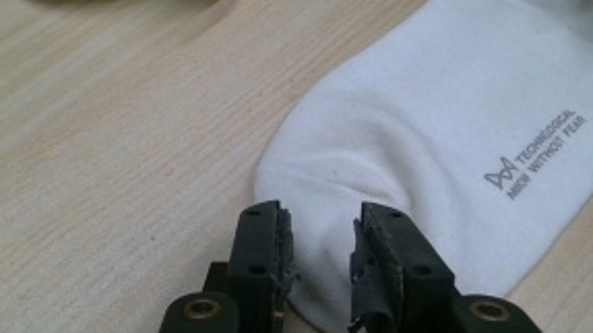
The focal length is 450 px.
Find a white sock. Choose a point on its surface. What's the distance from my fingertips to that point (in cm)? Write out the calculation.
Where the fingertips would meet: at (321, 249), depth ≈ 11.4 cm
White sock: at (470, 125), depth ≈ 13.8 cm
Ahead = object depth − fingertip depth = 13.8 − 11.4 = 2.4 cm
Right of the fingertips ≈ 4.8 cm
Down from the fingertips ≈ -3.7 cm
Total distance = √(ahead² + right² + down²) = √(2.4² + 4.8² + (-3.7)²) = 6.5 cm
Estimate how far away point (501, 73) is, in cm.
14.8
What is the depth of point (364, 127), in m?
0.123
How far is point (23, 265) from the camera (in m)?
0.110
